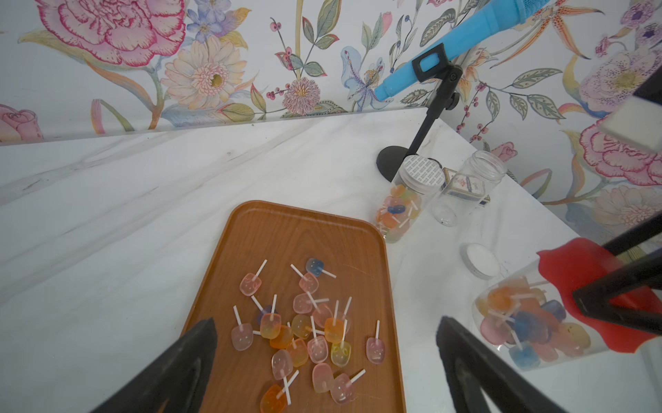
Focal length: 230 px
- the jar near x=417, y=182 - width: 4.7cm
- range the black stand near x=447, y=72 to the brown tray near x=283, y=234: 33.9cm
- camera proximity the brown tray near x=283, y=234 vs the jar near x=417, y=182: The jar
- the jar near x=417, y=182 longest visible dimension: 12.3cm
